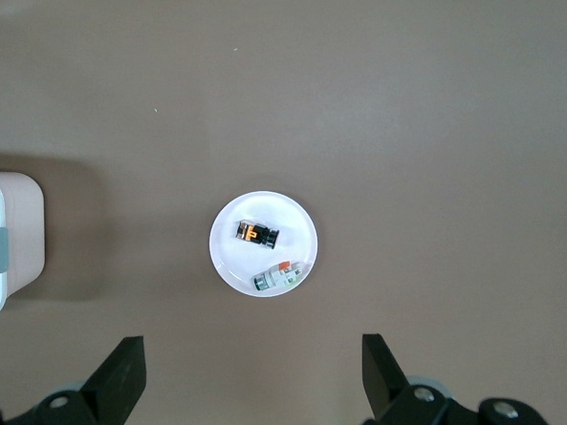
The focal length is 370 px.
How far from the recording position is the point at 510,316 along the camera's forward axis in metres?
0.670

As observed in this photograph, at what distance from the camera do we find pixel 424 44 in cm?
60.4

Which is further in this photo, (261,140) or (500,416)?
(261,140)

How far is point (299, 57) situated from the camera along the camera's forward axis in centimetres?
60.6

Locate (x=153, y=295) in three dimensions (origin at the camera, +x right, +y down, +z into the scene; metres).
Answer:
(-0.234, 0.150, 0.663)

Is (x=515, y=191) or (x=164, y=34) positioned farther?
(x=515, y=191)

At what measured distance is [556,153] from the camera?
2.066 feet

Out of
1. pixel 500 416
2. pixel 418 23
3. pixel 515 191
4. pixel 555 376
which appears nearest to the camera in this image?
pixel 500 416

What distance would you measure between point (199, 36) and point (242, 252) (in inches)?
14.56

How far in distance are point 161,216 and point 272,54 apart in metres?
0.334

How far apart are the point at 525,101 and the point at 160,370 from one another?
79.7cm

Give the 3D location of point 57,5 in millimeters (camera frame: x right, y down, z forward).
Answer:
(-372, -343, 594)

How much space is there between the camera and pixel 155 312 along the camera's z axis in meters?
0.667

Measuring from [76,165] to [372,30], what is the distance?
0.549 m

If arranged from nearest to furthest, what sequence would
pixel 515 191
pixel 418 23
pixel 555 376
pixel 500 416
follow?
pixel 500 416
pixel 418 23
pixel 515 191
pixel 555 376

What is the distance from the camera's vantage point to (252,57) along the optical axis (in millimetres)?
606

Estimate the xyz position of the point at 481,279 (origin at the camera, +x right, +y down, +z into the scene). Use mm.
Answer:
(352, 119, 660)

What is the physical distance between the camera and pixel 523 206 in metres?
0.643

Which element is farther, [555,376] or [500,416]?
[555,376]

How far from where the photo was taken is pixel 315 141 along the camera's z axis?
0.626 meters

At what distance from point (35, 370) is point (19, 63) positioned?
55.2 centimetres

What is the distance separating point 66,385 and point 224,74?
640 millimetres

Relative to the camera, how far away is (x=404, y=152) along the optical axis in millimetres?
629
